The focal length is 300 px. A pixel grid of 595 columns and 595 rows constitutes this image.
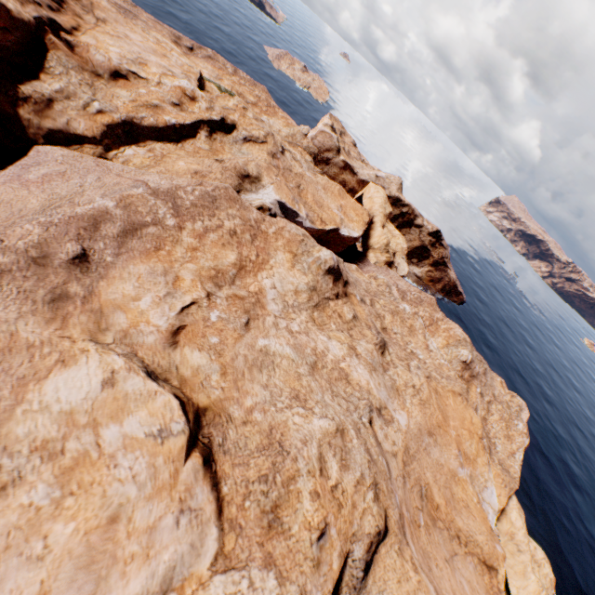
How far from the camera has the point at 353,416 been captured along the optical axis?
19266 mm

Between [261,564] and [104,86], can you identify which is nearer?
[261,564]

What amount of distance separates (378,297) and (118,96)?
3349 cm

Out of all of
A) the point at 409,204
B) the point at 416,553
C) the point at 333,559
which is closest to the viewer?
the point at 333,559

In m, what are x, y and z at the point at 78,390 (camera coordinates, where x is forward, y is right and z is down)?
(12.06, -8.88, 3.79)

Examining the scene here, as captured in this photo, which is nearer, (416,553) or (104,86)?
(416,553)

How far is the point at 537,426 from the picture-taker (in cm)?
5994

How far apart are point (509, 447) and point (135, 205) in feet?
161

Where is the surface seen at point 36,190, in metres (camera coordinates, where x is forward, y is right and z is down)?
(18.30, -16.04, -6.60)

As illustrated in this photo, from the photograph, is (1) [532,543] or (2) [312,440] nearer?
(2) [312,440]

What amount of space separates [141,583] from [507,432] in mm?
44849

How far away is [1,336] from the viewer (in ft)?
38.4

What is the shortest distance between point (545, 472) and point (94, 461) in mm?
68972

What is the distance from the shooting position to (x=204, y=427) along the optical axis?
1516 cm

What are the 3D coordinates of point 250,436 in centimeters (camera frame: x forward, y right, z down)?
(1532, -242, 716)

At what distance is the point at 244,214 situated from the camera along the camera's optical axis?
2561cm

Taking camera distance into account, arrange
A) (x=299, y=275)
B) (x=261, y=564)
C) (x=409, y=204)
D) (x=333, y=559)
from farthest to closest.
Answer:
(x=409, y=204) > (x=299, y=275) > (x=333, y=559) > (x=261, y=564)

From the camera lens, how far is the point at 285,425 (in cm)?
1570

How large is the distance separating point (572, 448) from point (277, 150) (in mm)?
83343

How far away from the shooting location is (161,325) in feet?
55.5

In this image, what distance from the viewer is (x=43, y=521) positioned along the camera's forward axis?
966 cm

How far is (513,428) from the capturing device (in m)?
39.9

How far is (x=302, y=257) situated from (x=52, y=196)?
1827cm
